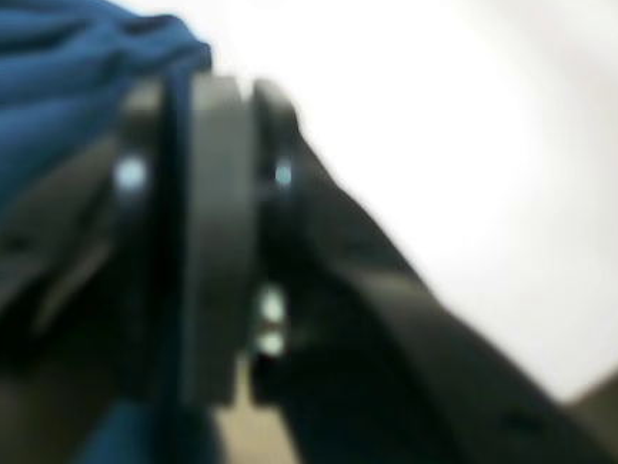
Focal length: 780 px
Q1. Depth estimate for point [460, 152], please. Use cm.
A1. approximately 24.8 centimeters

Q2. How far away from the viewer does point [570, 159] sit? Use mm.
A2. approximately 267 millimeters

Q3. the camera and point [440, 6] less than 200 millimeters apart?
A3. no

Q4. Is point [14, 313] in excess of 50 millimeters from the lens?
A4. yes

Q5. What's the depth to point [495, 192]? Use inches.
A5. approximately 9.9 inches

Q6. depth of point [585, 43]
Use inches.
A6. approximately 11.0 inches

